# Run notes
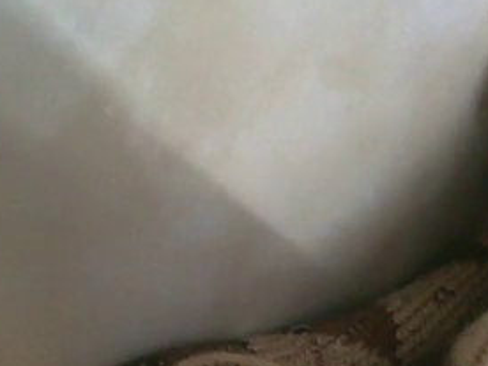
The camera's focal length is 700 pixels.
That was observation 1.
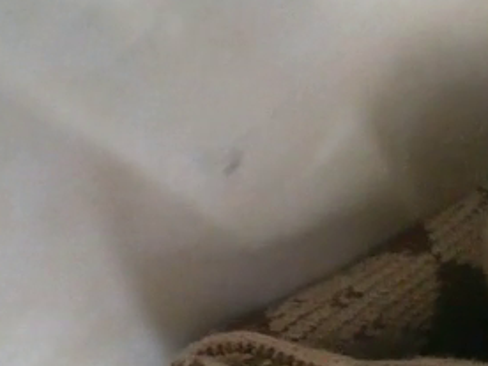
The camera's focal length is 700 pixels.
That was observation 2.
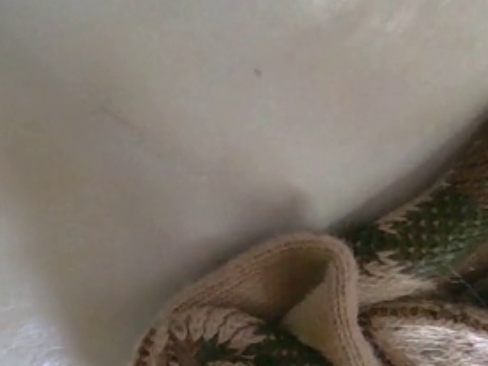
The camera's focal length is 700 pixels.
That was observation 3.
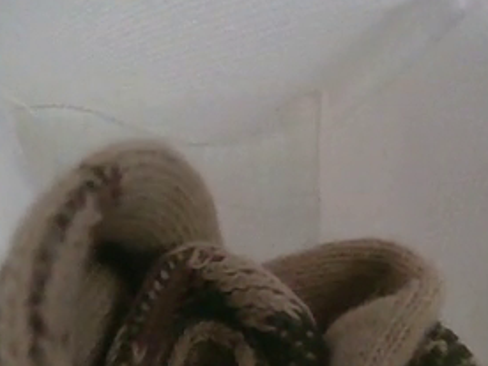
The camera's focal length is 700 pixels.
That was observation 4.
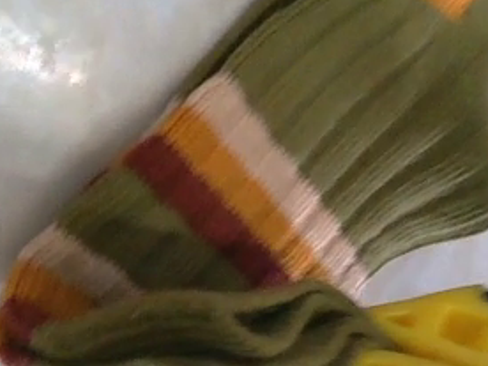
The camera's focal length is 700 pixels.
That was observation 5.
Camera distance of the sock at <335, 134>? 0.165m
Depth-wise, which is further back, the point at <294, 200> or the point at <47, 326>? the point at <294, 200>
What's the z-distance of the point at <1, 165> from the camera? 0.131m
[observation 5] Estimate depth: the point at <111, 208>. 0.140m
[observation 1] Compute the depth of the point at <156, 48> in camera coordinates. 0.066m
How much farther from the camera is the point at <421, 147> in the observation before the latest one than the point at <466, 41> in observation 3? 0.098m
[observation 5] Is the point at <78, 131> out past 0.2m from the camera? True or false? false
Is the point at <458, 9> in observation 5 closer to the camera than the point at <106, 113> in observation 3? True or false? false
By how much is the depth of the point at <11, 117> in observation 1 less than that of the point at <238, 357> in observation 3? 0.026m
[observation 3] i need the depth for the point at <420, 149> 0.093m
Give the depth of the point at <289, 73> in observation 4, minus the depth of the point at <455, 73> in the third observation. 0.088m
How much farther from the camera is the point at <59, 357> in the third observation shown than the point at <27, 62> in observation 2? 0.028m
